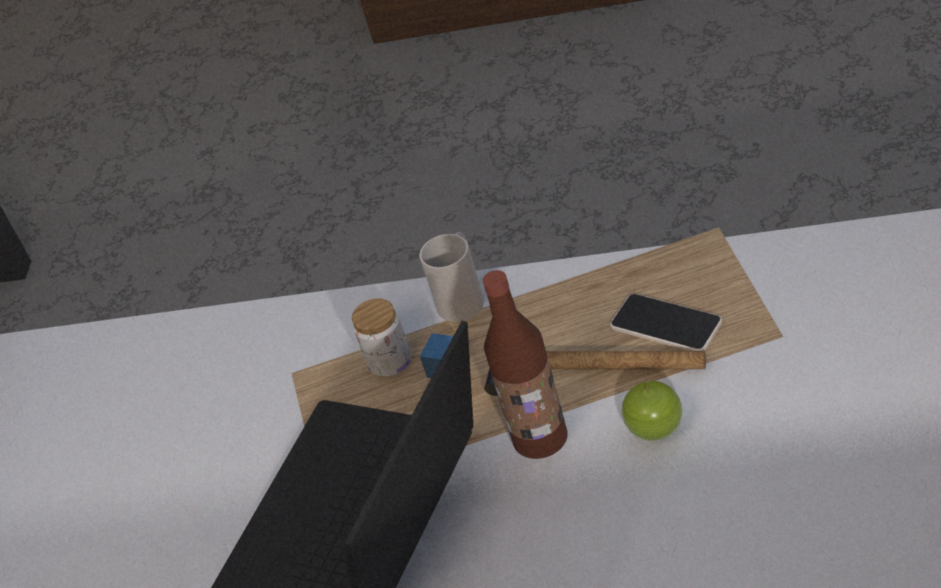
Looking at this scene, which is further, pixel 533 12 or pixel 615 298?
pixel 533 12

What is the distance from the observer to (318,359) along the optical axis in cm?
236.9

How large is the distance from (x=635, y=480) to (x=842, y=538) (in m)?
0.28

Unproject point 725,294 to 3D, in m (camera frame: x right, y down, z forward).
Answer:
(0.363, 0.001, 2.282)

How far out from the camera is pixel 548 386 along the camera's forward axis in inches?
81.49

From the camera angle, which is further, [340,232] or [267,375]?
[340,232]

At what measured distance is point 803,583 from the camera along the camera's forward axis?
1.92 m

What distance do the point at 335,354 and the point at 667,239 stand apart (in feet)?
3.72

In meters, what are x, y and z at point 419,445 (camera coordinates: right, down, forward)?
(-0.063, 0.186, 1.973)

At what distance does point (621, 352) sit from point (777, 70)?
1.60m

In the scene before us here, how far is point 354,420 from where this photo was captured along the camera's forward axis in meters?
2.25

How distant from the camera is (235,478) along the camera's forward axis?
2.24m

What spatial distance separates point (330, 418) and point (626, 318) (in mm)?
442

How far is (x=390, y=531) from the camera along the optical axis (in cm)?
195.3

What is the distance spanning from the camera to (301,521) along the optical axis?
213.6cm

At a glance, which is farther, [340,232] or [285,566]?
[340,232]

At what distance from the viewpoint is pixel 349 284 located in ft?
11.23
